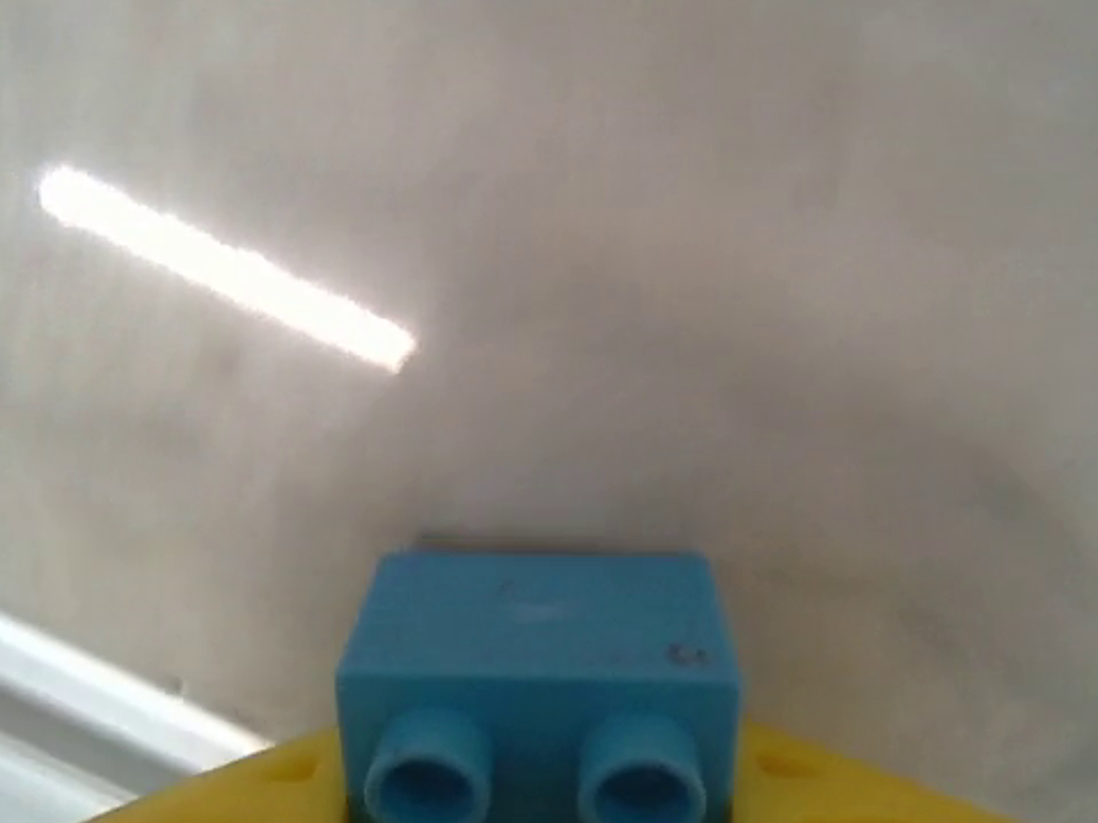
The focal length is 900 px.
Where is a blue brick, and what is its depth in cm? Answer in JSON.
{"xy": [539, 704], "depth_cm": 6.9}
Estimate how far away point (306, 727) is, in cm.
9.9
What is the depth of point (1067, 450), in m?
0.077
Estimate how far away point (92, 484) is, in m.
0.092
